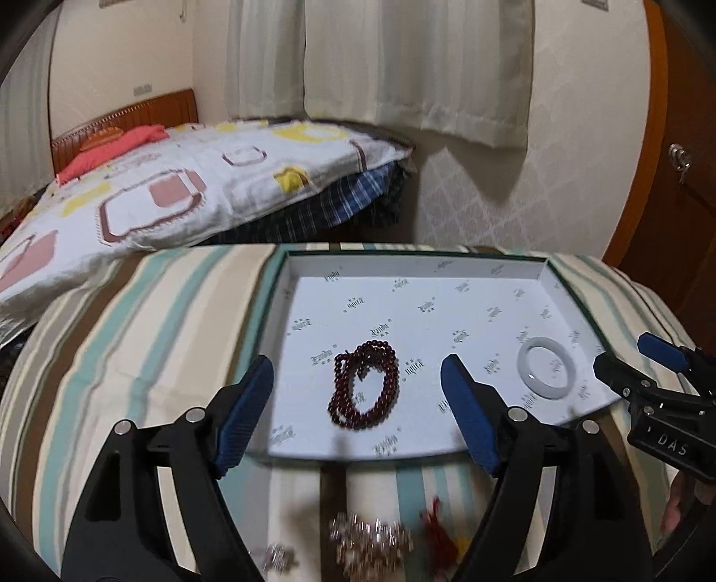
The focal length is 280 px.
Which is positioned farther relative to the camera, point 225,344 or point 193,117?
point 193,117

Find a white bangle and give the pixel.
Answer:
(547, 368)

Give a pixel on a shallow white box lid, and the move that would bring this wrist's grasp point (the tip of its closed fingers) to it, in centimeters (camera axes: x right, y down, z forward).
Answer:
[416, 269], offset (6.7, -5.6, 17.3)

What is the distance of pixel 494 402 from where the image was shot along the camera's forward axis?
0.078 m

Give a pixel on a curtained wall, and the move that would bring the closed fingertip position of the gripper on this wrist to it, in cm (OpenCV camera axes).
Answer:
(403, 67), offset (13.6, -68.3, 47.8)

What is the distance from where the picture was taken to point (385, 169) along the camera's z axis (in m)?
0.746

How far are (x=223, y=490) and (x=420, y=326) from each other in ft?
0.715

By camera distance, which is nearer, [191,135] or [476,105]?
[476,105]

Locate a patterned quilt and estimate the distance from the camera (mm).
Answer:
(157, 197), 452 mm

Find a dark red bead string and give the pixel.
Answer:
[365, 385]

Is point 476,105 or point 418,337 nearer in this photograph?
point 418,337

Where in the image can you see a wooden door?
(671, 202)

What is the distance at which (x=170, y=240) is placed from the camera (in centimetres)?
42.0

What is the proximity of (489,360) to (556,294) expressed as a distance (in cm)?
15.0

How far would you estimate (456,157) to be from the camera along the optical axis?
2.486 ft

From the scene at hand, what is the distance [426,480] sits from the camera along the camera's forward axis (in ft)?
0.480

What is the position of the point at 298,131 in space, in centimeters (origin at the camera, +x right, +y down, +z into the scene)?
(-20.1, -53.5, 81.4)

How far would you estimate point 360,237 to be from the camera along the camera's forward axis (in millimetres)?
1191

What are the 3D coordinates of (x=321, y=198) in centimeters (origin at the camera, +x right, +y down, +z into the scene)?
(-9.7, -24.2, 71.4)

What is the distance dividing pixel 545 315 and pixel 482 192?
62.4 centimetres

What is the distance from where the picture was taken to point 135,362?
19.3 centimetres

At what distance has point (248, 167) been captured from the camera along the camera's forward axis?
590 millimetres

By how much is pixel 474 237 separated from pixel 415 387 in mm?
789
